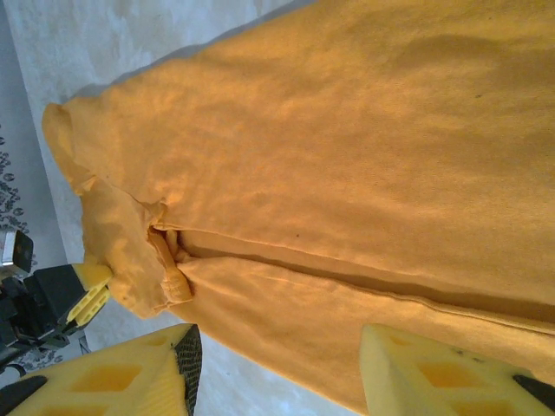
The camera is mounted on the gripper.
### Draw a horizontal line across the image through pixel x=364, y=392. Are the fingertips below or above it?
Above

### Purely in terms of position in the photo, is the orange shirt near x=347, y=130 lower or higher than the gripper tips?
Higher

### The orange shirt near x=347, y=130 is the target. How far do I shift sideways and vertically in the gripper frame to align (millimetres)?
34 mm to the right, then 36 mm up

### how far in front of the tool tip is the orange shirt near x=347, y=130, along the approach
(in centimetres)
Around 9.8 cm

